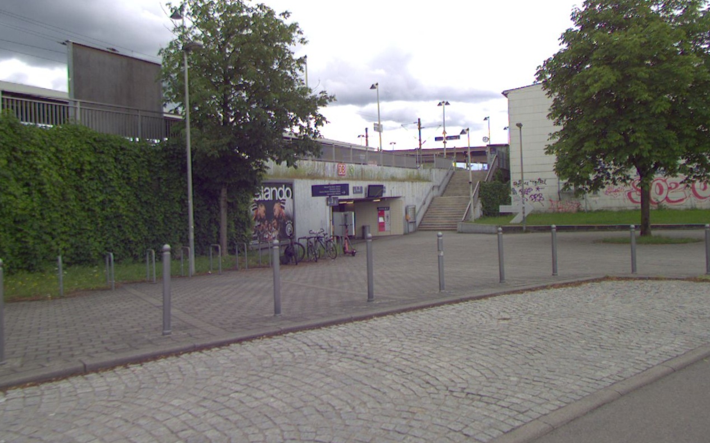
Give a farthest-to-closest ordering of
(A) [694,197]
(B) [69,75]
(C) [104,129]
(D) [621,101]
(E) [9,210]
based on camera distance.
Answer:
(A) [694,197], (D) [621,101], (C) [104,129], (B) [69,75], (E) [9,210]

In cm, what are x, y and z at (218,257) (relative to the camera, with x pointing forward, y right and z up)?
(1818, -450, -115)

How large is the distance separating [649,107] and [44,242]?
21.2 meters

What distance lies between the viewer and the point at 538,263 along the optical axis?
1435 centimetres

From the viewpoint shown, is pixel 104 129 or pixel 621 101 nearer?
pixel 104 129

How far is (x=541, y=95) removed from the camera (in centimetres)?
4055

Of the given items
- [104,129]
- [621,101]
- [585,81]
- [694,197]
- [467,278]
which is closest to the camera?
[467,278]

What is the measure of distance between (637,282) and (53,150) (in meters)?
13.7

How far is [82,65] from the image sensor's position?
53.4 ft

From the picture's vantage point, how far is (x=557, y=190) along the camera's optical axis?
1561 inches

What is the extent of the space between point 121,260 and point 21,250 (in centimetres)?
296

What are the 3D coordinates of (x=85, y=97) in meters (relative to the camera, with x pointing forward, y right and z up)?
(16.49, -8.29, 3.65)

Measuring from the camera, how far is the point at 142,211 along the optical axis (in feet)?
55.6

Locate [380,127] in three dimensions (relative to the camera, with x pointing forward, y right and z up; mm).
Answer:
(41280, 1851, 6719)

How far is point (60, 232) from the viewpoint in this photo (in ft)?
47.8

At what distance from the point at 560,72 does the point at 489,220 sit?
12617mm

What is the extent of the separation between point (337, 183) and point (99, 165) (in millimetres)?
15626

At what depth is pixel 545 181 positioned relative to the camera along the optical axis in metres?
39.9

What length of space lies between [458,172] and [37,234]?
3914 cm

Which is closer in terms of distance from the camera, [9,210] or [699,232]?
[9,210]

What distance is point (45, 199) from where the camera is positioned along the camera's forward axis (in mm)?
14072

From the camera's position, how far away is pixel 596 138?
75.1 feet

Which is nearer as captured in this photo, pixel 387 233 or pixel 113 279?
pixel 113 279
